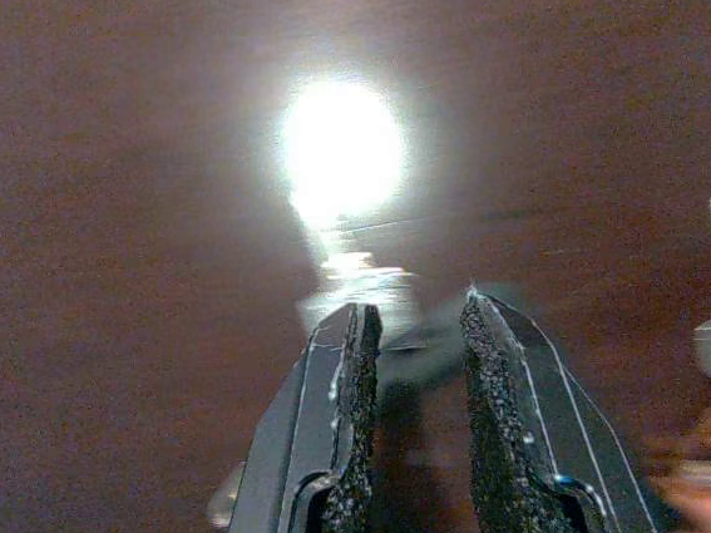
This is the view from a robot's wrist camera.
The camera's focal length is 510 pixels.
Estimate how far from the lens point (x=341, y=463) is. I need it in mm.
70

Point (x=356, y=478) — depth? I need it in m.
0.07

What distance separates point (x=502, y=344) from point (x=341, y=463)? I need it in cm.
4

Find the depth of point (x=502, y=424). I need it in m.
0.08

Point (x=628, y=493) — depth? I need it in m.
0.06

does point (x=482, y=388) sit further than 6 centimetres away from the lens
yes

